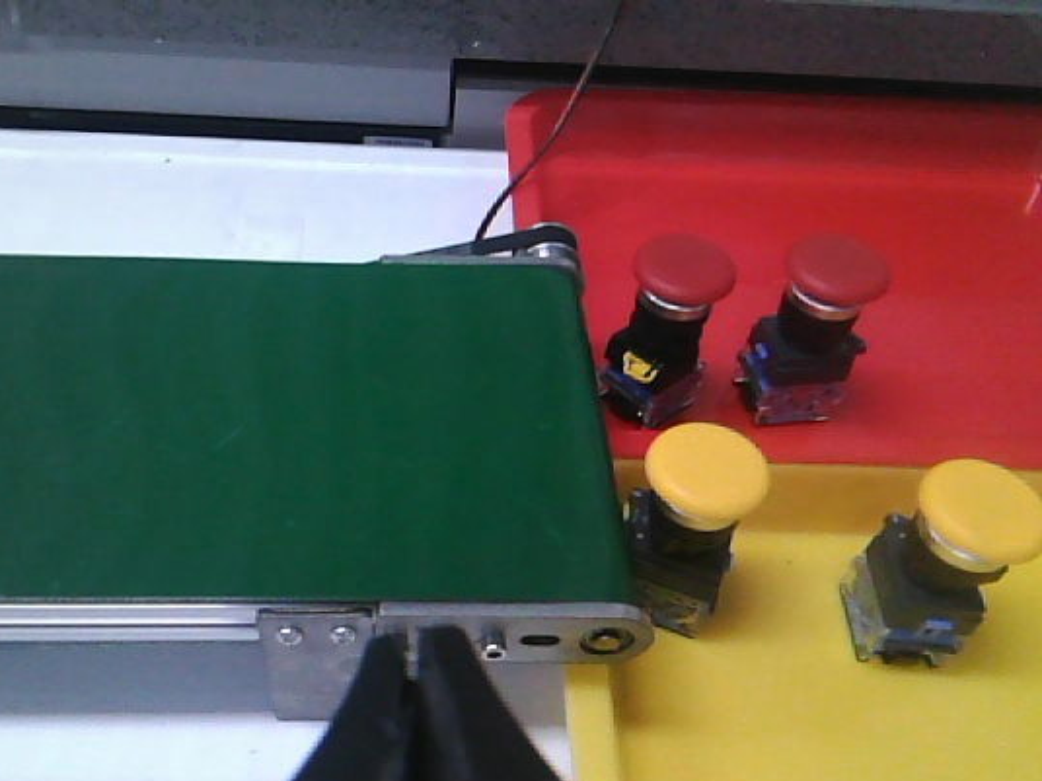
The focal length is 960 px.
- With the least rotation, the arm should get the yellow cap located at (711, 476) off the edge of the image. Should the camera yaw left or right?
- Left
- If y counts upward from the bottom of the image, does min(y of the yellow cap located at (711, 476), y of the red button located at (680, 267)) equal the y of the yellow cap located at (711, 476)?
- Yes
